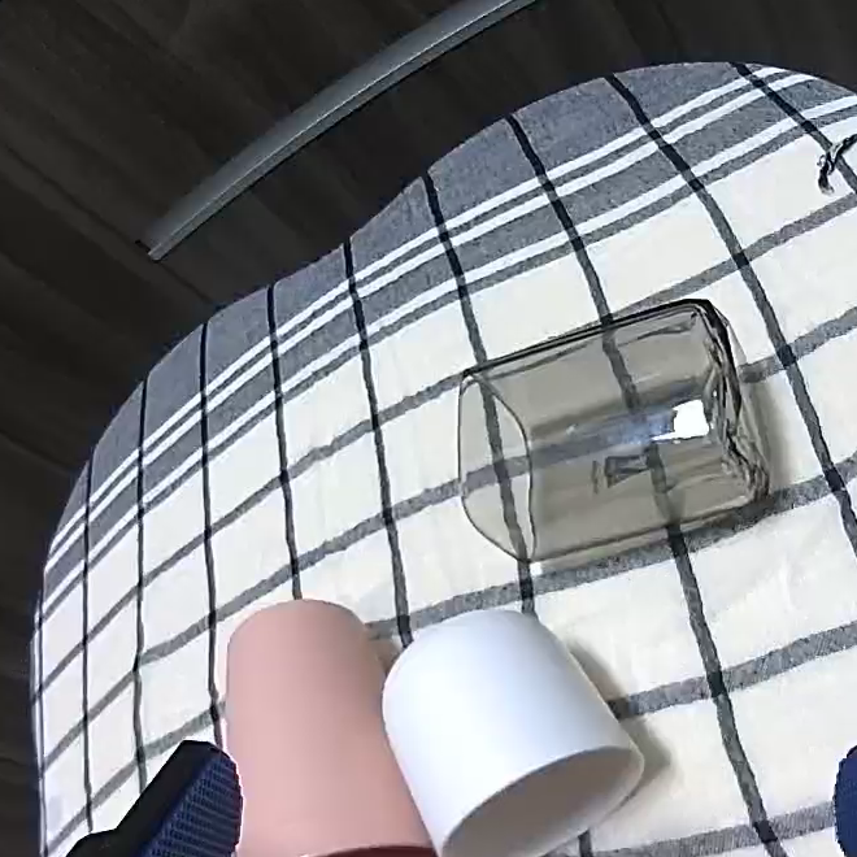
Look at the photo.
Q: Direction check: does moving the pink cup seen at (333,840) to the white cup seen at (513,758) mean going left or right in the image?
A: right
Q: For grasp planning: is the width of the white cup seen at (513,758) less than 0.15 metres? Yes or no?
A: yes
